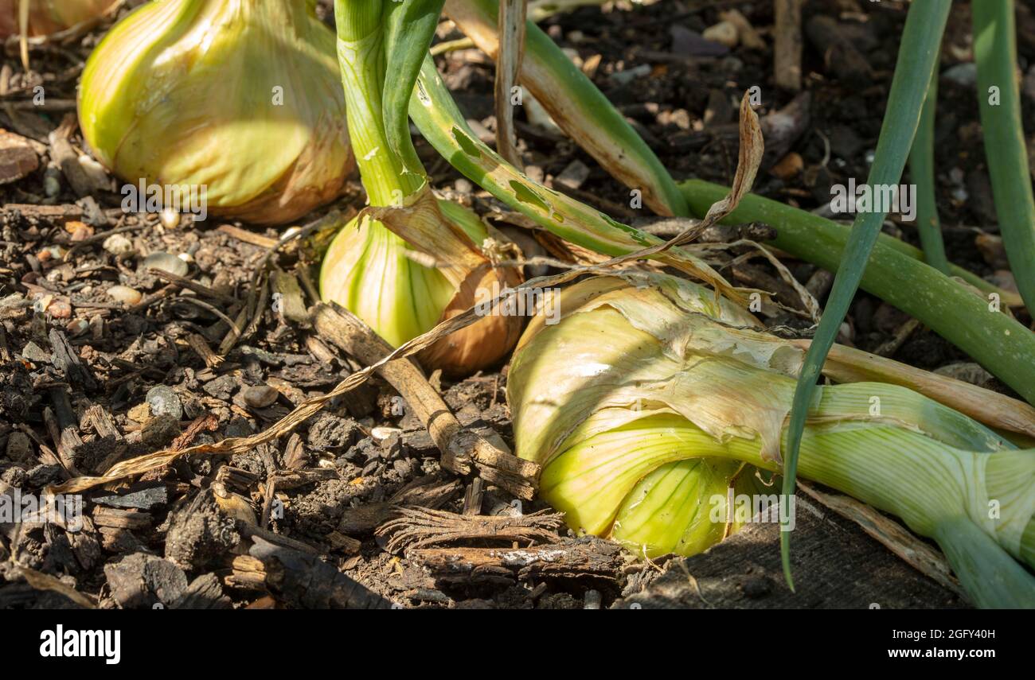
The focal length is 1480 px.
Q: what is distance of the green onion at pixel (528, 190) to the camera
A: 56.5 cm
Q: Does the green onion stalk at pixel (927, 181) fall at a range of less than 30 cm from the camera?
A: no
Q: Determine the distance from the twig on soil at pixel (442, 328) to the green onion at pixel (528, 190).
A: 6.6 cm
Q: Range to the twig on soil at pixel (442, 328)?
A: 54.3 cm
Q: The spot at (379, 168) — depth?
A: 57.8 cm
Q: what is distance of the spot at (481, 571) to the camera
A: 52.9 cm
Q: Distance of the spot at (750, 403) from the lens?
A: 51.1 cm
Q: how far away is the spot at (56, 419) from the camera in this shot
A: 55.5 cm
